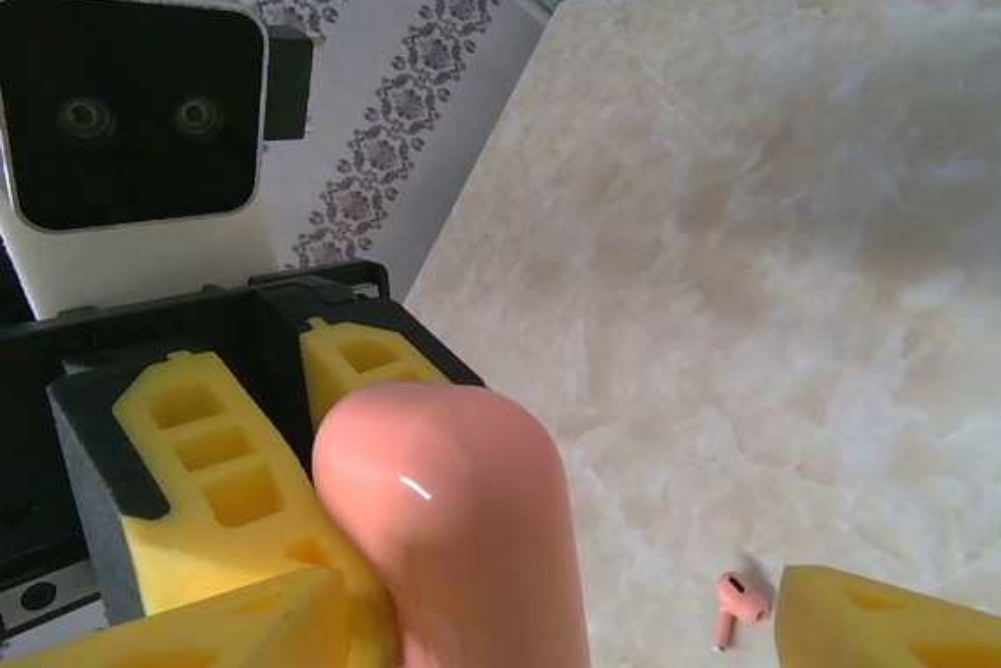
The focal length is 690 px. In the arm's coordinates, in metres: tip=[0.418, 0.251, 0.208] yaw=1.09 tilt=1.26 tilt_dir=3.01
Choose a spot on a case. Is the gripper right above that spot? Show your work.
Case: pixel (466, 561)
Where the gripper would land: (567, 600)
Offset right in the image ≈ -0.001 m
Offset up in the image ≈ 0.002 m
Image right, in the arm's axes = (cos(yaw), sin(yaw)) = (cos(1.09), sin(1.09)) = (0.462, 0.887)
Image up, in the arm's axes = (-sin(yaw), cos(yaw)) = (-0.887, 0.462)
Move = offset right × image right + offset up × image up = -0.001 × (0.462, 0.887) + 0.002 × (-0.887, 0.462) = (-0.002, 0.000) m
Target = tip + move = (0.418, 0.251) + (-0.002, 0.000) = (0.416, 0.251) m
Distance to move = √((-0.002)² + 0.000²) = 0.002 m
Lined up (within 0.02 m)? 0.002 < 0.02, so yes
